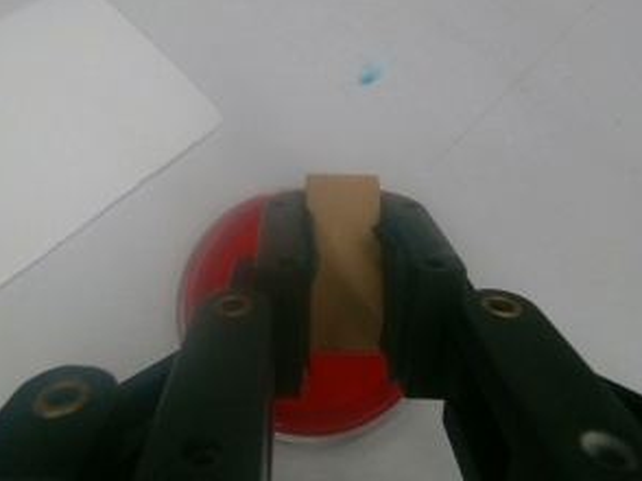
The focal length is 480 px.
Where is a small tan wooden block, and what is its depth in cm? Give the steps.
Position in the image: (343, 195)
Edge pixels: (342, 175), (346, 350)
Apparent size = sqrt((346 - 342)^2 + (350 - 175)^2) = 175 px
Actual size: about 4.0 cm
Depth = focal length * actual size / apparent size = 480 * 4.0 / 175 = 11.0 cm
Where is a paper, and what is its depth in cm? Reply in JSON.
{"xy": [1, 138], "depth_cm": 17.5}
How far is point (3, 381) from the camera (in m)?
0.141
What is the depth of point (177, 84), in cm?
19.2
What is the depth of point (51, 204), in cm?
16.6
